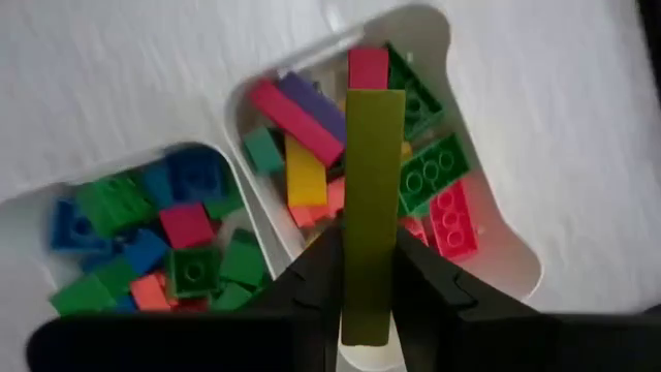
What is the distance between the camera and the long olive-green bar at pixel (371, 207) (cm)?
9 cm
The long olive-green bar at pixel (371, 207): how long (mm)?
73 mm
